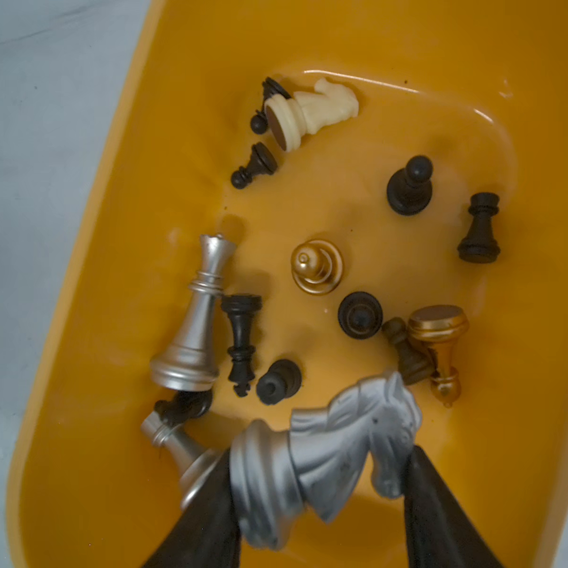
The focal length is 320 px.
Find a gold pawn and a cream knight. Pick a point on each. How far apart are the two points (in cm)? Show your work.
Gold pawn: pixel (318, 268), depth ≈ 14.3 cm
Cream knight: pixel (314, 110), depth ≈ 15.0 cm
Gap in the image plane ≈ 6.9 cm
Depth gap = 15.0 − 14.3 = 0.7 cm
Straight-line distance = √(gap in the image plane² + depth gap²) = √(6.9² + 0.7²) = 6.9 cm
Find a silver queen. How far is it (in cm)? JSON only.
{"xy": [197, 324], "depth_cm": 14.7}
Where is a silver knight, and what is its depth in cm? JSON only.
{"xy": [325, 452], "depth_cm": 8.1}
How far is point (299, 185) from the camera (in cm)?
16.2
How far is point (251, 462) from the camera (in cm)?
7.6
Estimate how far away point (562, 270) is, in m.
0.105
